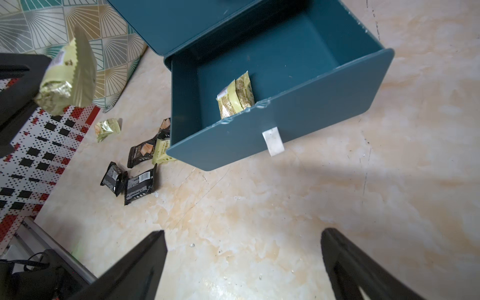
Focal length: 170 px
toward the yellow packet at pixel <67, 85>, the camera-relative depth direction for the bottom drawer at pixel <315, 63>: closer
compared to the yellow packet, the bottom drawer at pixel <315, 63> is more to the right in this shot.
